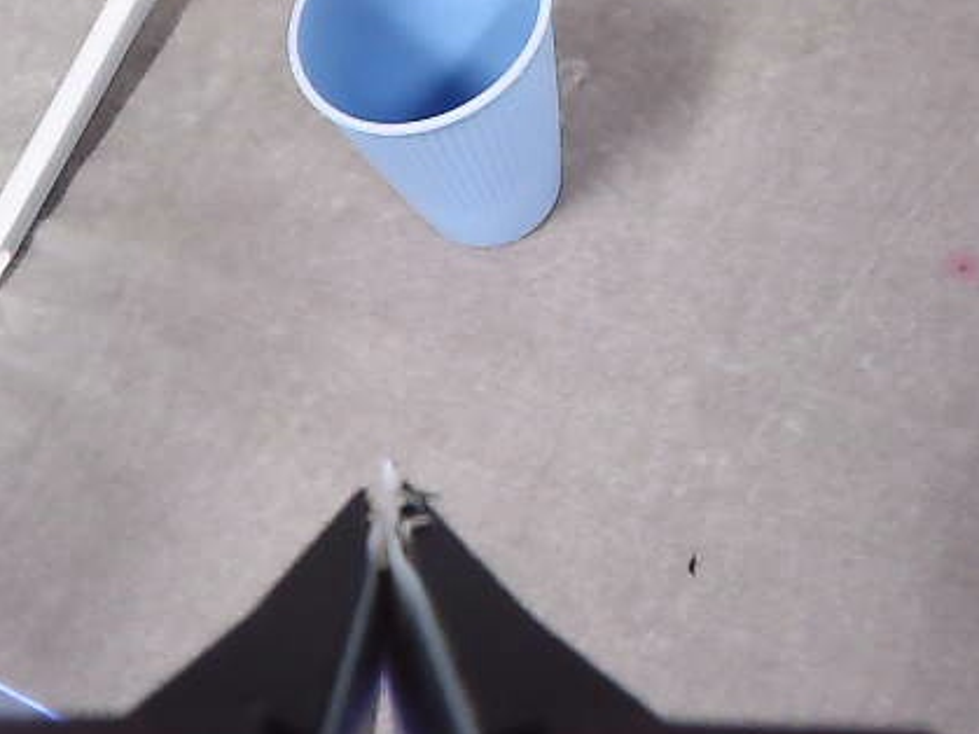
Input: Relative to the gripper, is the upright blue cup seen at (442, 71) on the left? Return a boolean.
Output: false
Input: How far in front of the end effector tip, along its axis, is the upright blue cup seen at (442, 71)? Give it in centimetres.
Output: 28.4
